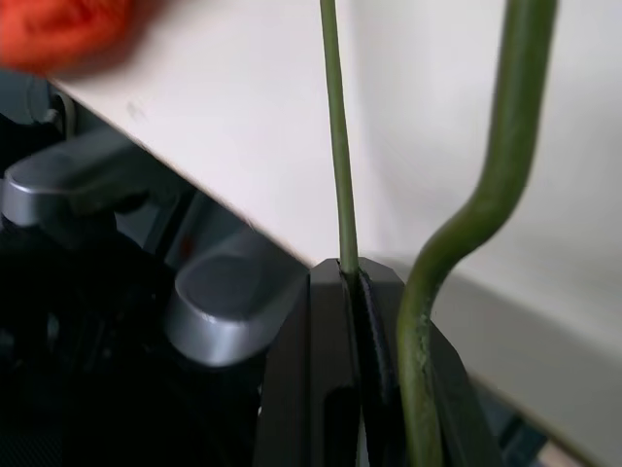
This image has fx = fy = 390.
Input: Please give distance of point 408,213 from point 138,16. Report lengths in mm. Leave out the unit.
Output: 145
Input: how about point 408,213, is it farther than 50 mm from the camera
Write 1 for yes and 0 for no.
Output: 1
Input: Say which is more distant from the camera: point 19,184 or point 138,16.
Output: point 19,184
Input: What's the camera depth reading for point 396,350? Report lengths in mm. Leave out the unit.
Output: 63
